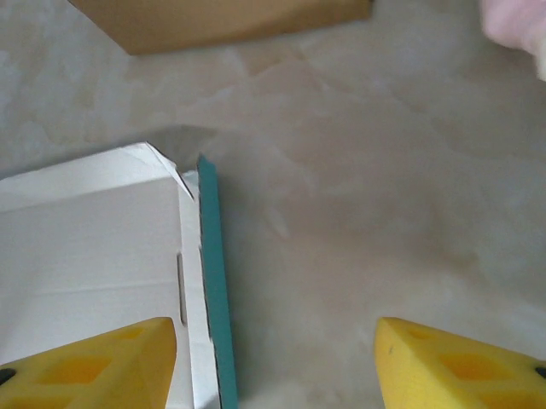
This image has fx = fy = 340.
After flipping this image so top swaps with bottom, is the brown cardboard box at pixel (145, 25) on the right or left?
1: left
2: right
1: left
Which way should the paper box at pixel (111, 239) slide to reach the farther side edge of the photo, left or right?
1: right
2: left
1: right
